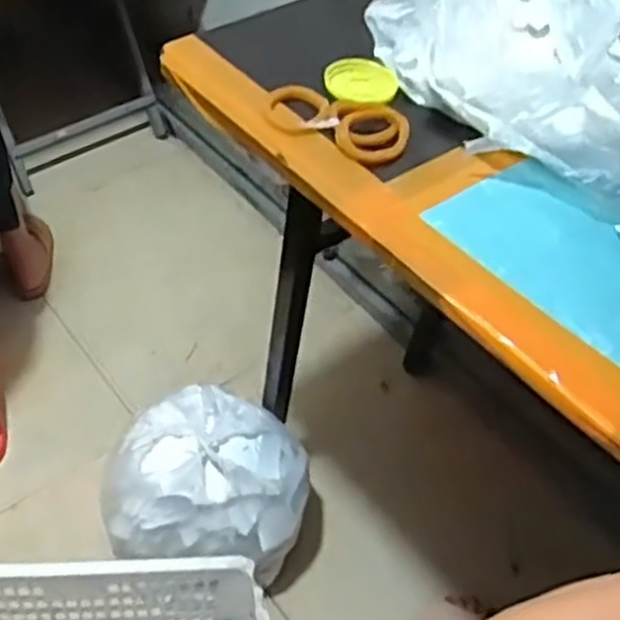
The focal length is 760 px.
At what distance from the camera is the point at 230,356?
1423 millimetres

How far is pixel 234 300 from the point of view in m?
1.506

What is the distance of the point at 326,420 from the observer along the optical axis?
56.11 inches

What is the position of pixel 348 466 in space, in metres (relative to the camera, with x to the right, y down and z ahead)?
(0.053, 0.275, 1.397)

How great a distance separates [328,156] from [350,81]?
11.8 cm

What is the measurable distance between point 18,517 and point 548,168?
91.0cm

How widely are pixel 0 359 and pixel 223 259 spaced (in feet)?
1.634

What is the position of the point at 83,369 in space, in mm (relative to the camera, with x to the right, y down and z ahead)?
(-422, 108, 1348)

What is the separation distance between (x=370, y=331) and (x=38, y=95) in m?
1.114

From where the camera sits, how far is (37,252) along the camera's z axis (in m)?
1.440

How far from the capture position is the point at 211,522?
101.5cm

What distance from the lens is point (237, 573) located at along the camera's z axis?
936mm

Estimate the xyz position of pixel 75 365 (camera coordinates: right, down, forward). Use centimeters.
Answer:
(-44.1, 10.2, 135.9)

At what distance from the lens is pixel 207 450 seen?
104.8 centimetres

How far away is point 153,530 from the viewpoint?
3.304 ft

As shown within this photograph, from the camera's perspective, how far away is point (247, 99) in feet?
2.267
